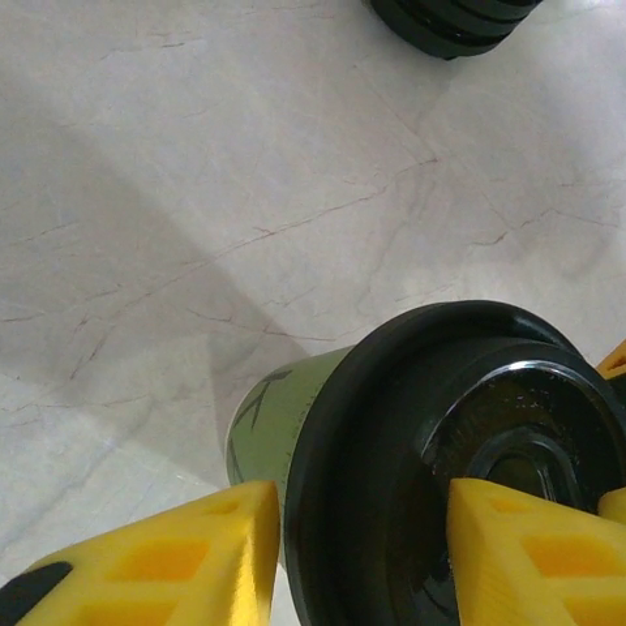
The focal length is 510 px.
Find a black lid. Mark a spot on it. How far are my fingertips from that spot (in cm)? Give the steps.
Where the fingertips would meet: pixel (362, 508), depth ≈ 9.3 cm
Black lid: pixel (470, 432), depth ≈ 9.4 cm
Ahead = object depth − fingertip depth = 9.4 − 9.3 = 0.1 cm
Right of the fingertips ≈ 2.0 cm
Down from the fingertips ≈ -1.4 cm
Straight-line distance = √(ahead² + right² + down²) = √(0.1² + 2.0² + (-1.4)²) = 2.4 cm
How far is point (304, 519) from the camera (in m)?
0.09
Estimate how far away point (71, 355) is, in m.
0.17
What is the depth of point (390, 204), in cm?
23.7
